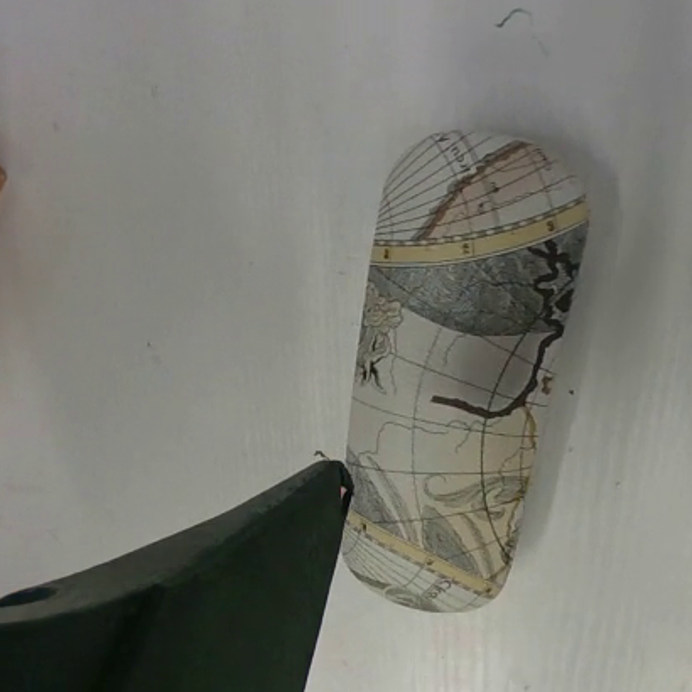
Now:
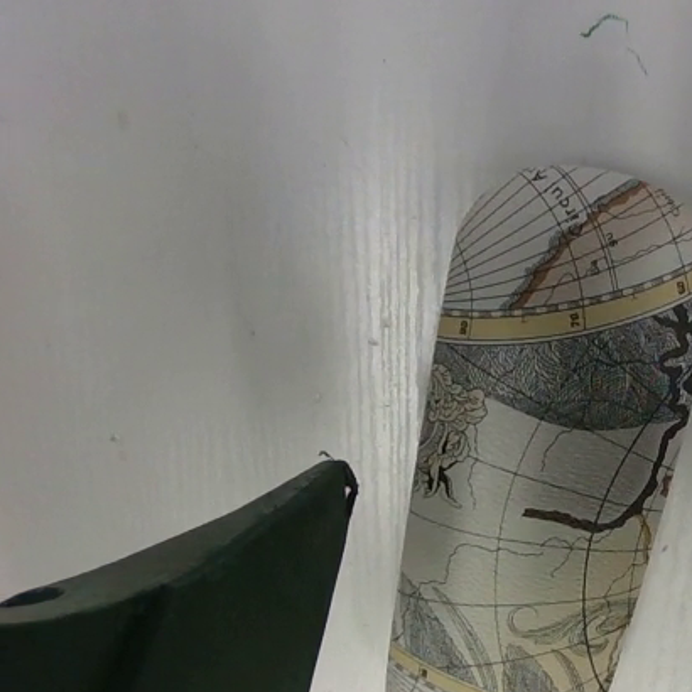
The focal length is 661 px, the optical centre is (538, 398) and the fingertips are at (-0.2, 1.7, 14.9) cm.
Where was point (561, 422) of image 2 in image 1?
[457, 328]
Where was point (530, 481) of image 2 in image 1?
[436, 374]
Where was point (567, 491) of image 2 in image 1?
[464, 383]
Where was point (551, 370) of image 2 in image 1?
[448, 287]
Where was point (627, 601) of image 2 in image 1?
[518, 478]
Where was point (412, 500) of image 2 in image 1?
[354, 387]
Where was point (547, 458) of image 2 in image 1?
[448, 356]
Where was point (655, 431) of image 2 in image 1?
[533, 339]
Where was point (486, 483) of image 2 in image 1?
[403, 374]
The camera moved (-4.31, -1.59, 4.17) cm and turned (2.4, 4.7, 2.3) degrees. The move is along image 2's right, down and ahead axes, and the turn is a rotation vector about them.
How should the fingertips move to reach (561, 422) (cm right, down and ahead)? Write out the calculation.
Same point in image 1: (457, 328)
Lens distortion: small
Without the rotation = (457, 328) rotated by (-2.4, -4.7, -2.3) degrees = (399, 360)
Shift in x = 399 - 561 = -162 px
Pixels from centre = 399 - 538 = -139 px
Depth = (focal length * move right - pixels from centre * move ahead) / shift = (661 * (-4.31) - (-139) * 4.17) / (-162) = (-2848.91 - (-579.63)) / (-162) = -2269.28 / (-162) = 14.0 cm
Right of the camera = (x - centre x) * depth / focal length = (561 - 538) * 14.0 / 661 = 0.5 cm
Down from the camera = (y - centre y) * depth / focal length = (422 - 398) * 14.0 / 661 = 0.5 cm
From the fingertips = (right, down, depth) - fingertips = (0.5, 0.5, 14.0) - (-0.2, 1.7, 14.9) = (0.7, -1.2, -0.9) cm
Between the fingers? maybe
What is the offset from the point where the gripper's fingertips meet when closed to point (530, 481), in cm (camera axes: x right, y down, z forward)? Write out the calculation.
Same point in image 1: (436, 374)
Lens distortion: small
Without the rotation = (436, 374) rotated by (-2.4, -4.7, -2.3) degrees = (379, 407)
Shift in x = 379 - 530 = -151 px
Pixels from centre = 379 - 538 = -159 px
Depth = (focal length * move right - pixels from centre * move ahead) / shift = (661 * (-4.31) - (-159) * 4.17) / (-151) = (-2848.91 - (-663.03)) / (-151) = -2185.88 / (-151) = 14.5 cm
Right of the camera = (x - centre x) * depth / focal length = (530 - 538) * 14.5 / 661 = -0.2 cm
Down from the camera = (y - centre y) * depth / focal length = (481 - 398) * 14.5 / 661 = 1.8 cm
From the fingertips = (right, down, depth) - fingertips = (-0.2, 1.8, 14.5) - (-0.2, 1.7, 14.9) = (0.0, 0.1, -0.4) cm
Between the fingers? yes
